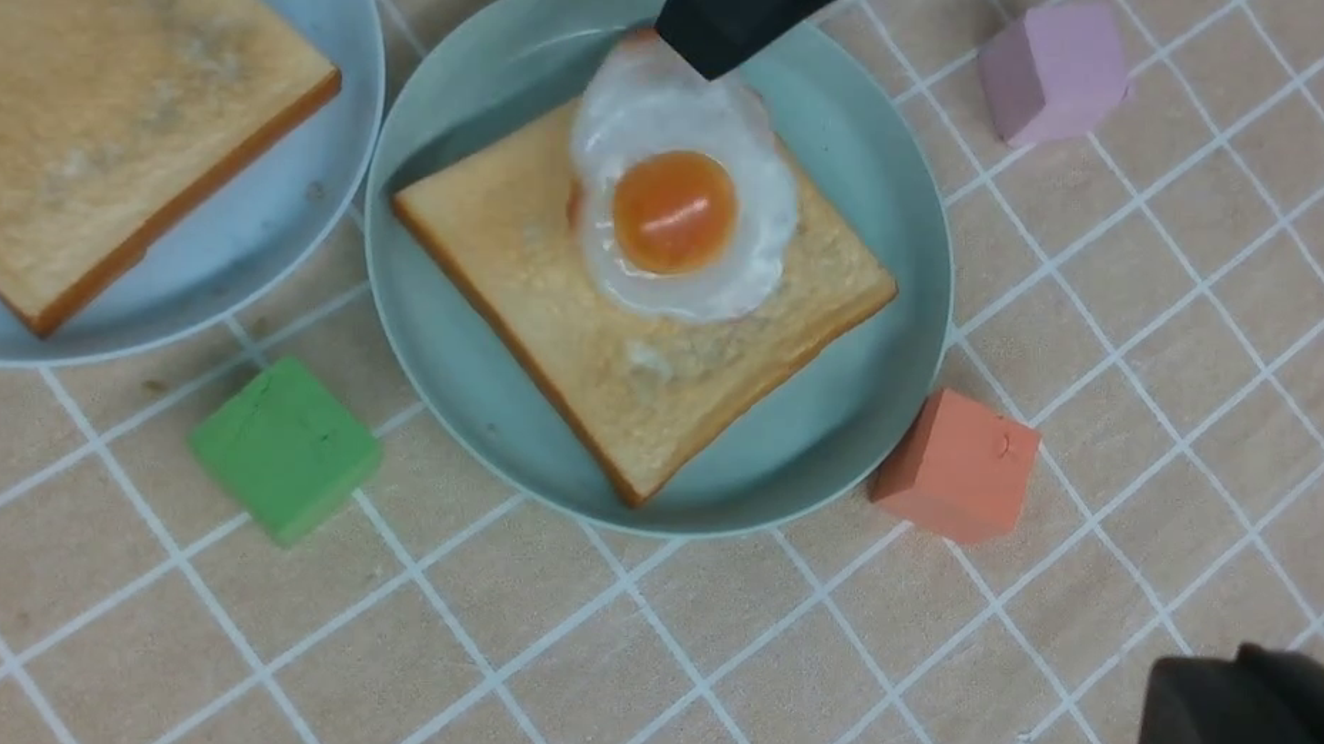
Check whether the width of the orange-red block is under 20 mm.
No

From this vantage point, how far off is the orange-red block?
395 mm

